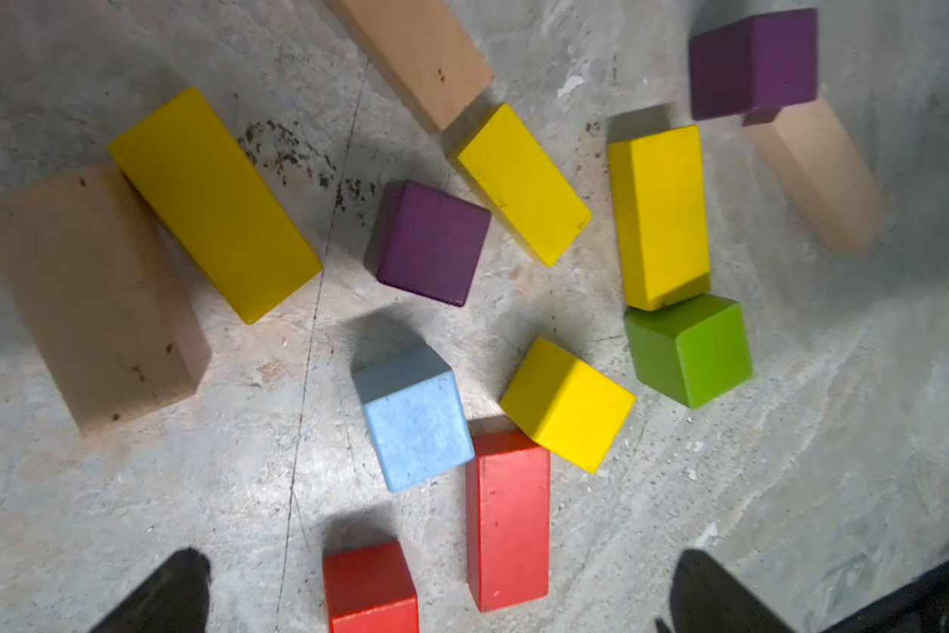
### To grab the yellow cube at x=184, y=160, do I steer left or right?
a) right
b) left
b

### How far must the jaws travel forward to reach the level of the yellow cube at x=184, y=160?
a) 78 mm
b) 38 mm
a

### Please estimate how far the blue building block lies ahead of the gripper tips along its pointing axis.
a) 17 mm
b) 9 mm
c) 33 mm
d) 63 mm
d

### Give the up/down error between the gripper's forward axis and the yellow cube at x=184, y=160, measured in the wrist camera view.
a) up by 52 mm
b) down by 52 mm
a

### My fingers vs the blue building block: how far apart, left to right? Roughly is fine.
Left by 9 mm.

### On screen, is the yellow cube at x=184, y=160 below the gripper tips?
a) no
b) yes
a

